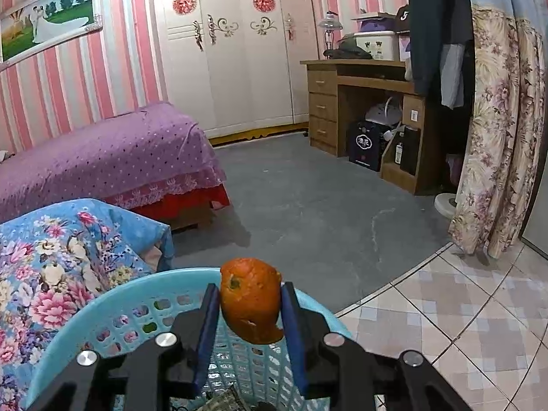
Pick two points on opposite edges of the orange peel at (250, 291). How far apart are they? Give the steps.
Real size ≈ 4.1 cm
Opposite edges: (249, 257), (252, 344)
Size in pixels = √((252 - 249)² + (344 - 257)²) = 87 px
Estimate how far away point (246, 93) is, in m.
2.31
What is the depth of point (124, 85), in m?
2.37
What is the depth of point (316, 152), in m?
2.03
